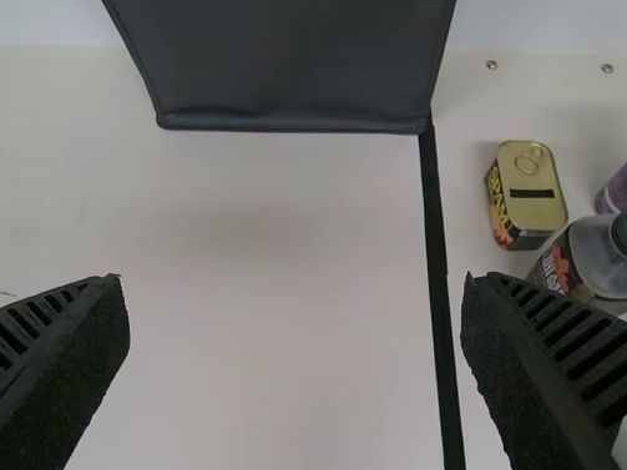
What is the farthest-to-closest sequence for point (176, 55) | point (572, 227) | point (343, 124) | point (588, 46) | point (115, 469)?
point (588, 46) > point (343, 124) > point (176, 55) > point (115, 469) > point (572, 227)

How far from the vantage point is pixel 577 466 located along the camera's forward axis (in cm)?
6.1

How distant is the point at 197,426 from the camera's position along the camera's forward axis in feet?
1.345

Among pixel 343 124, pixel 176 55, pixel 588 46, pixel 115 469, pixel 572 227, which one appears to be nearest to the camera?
pixel 572 227

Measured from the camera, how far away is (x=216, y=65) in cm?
47.5

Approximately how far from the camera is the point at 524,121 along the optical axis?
0.552 meters

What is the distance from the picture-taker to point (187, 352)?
439 mm

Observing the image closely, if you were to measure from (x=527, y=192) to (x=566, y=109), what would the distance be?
168 mm

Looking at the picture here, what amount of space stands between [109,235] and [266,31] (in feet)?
0.814

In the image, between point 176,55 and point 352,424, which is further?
point 176,55

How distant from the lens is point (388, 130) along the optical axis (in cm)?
53.7

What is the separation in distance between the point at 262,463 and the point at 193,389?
8.7 cm

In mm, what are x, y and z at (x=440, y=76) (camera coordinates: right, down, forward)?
(151, -188, 583)

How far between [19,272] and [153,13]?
27.5cm

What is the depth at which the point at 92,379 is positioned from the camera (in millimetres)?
95

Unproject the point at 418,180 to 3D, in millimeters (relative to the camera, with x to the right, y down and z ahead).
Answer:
(111, -58, 518)

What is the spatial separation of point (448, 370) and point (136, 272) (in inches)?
12.06

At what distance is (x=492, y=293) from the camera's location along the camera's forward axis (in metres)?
0.100

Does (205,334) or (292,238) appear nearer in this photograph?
(205,334)

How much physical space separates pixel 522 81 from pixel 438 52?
0.184 meters

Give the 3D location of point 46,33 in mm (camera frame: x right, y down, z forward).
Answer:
(-317, -240, 599)

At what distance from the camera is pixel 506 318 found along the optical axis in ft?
0.298
